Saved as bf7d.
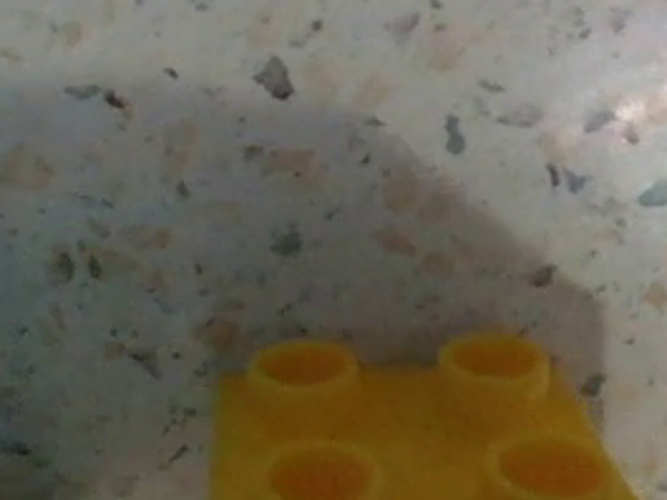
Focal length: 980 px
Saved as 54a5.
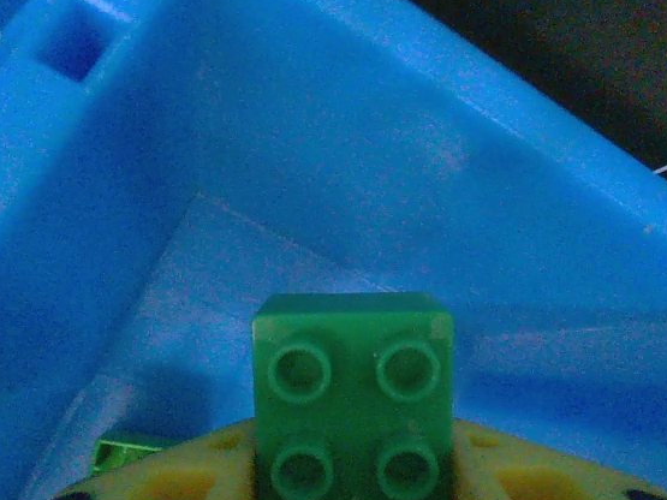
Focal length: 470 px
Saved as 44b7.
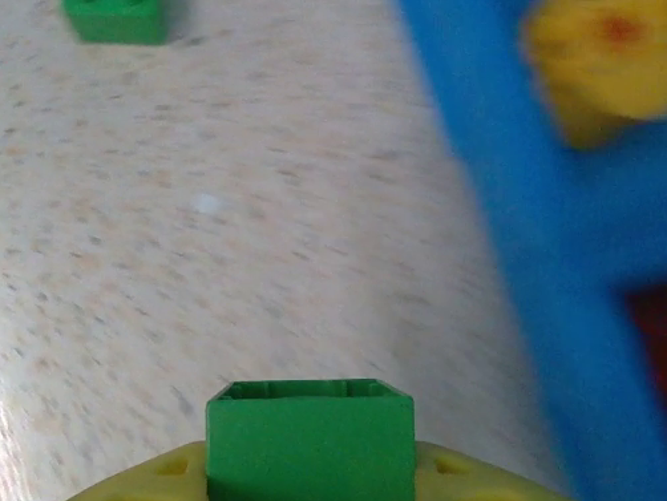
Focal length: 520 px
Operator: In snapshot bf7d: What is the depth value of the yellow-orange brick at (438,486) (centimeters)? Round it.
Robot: 7
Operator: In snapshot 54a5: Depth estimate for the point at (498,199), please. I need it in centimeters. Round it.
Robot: 10
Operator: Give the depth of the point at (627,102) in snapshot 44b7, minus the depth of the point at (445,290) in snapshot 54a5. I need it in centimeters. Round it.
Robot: 2
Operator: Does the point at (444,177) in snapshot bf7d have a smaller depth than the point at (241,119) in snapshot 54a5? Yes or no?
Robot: Yes
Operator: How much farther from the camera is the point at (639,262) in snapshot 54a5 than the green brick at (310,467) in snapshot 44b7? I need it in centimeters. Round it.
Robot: 2
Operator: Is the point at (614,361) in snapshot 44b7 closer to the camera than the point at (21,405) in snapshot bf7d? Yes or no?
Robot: No
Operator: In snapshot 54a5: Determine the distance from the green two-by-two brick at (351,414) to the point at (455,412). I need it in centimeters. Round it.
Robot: 12
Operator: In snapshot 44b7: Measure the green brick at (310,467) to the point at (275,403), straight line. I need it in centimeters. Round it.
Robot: 1
